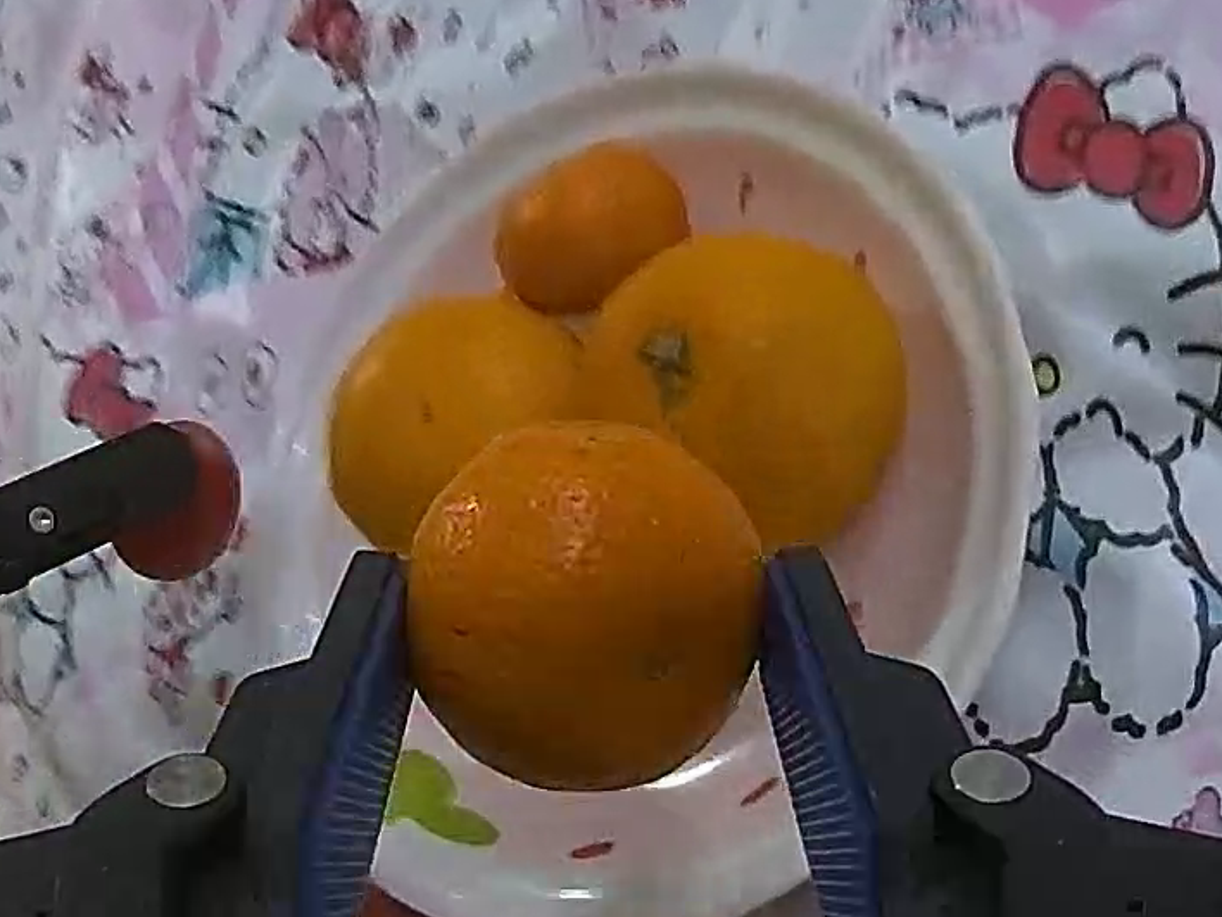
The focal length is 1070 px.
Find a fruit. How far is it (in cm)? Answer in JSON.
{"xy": [587, 582], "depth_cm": 10.2}
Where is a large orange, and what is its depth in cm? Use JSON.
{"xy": [453, 372], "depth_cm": 21.8}
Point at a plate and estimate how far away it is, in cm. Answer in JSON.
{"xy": [548, 871], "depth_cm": 19.6}
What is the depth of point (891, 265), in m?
0.20
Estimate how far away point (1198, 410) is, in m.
0.17
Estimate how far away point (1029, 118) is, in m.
0.20
